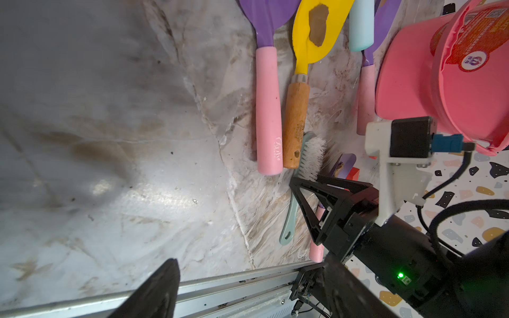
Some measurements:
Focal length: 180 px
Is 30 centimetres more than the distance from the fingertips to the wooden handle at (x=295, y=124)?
yep
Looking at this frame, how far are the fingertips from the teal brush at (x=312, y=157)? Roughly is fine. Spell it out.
eighteen centimetres
